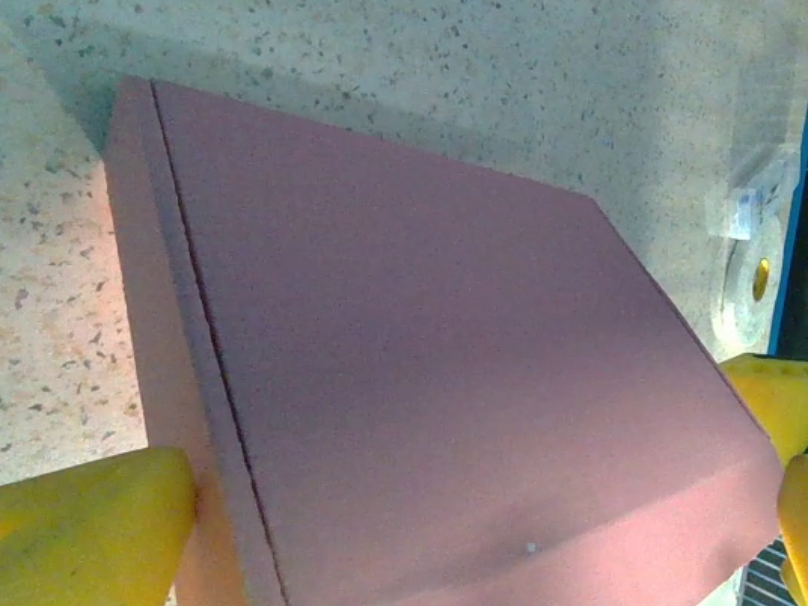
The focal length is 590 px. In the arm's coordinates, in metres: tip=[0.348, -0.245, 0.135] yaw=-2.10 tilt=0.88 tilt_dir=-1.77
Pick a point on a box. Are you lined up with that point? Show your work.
Box: pixel (448, 415)
Spot straight below the gripper: (396, 438)
Gap right in the image ~ 0.016 m
Gap up in the image ~ -0.002 m
Image right, in the arm's axes = (cos(yaw), sin(yaw)) = (cos(-2.10), sin(-2.10)) = (-0.505, -0.863)
Image up, in the arm's axes = (-sin(yaw), cos(yaw)) = (0.863, -0.505)
Move = gap right * image right + gap up * image up = 0.016 * (-0.505, -0.863) + (-0.002) * (0.863, -0.505) = (-0.010, -0.013) m
New position = tip + move = (0.348, -0.245) + (-0.010, -0.013) = (0.338, -0.258) m
Distance to move = sqrt((-0.010)**2 + (-0.013)**2) = 0.016 m
Lined up (within 0.02 m)? 0.016 < 0.02, so yes
